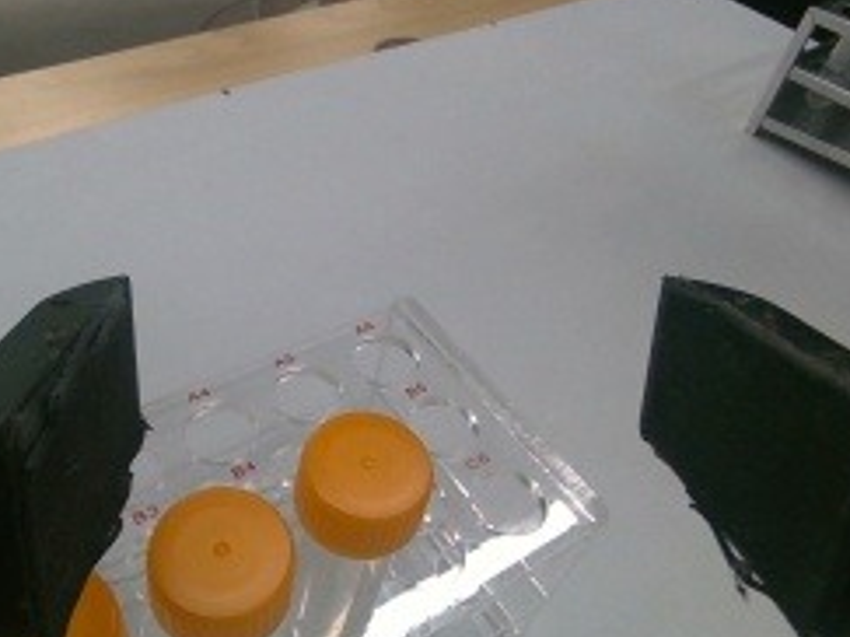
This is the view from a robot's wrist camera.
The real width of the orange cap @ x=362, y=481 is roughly 1.9 centimetres.
